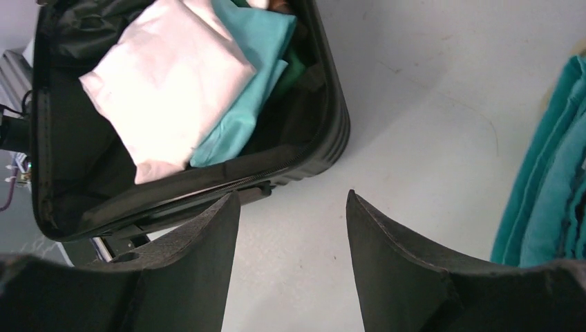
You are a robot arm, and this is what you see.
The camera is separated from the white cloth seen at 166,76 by 15 inches.
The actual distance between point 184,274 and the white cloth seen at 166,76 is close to 14 inches.
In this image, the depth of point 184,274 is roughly 3 inches.
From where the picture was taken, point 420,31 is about 14 inches away.
